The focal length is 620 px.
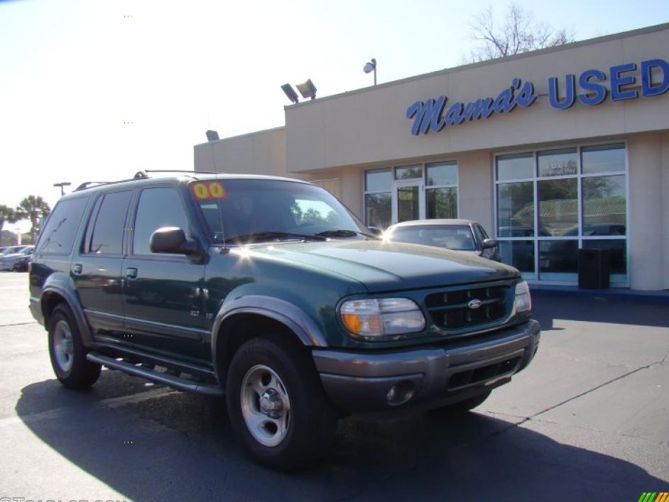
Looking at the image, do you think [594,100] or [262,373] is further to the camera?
[594,100]

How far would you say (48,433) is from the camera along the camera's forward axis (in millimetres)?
4901

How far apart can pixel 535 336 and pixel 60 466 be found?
3.35 meters

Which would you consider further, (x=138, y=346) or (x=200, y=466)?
(x=138, y=346)

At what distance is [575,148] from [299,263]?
1214cm

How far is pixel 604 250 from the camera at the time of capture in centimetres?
1325

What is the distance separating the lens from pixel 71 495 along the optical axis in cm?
374

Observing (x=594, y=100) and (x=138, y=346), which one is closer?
(x=138, y=346)

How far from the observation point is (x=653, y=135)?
13.0m

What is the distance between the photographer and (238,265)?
4.18 m

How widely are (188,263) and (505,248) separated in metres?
12.4

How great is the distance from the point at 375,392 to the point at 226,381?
52.2 inches

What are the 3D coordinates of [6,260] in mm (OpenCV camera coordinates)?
(-20693, 580, 39634)

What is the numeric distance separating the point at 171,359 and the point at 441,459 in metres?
2.15

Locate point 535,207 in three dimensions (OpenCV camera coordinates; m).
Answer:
(4.86, -1.05, 15.00)

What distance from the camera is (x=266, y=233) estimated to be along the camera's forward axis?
475cm

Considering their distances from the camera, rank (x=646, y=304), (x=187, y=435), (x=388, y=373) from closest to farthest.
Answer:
(x=388, y=373) < (x=187, y=435) < (x=646, y=304)

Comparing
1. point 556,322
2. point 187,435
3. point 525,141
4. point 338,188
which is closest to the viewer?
point 187,435

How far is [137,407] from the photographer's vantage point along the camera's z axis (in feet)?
18.5

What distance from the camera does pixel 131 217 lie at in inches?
213

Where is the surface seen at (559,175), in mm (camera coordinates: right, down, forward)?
(5306, -1773, 14566)

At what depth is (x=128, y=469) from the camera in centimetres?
412

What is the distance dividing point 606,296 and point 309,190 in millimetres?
9100
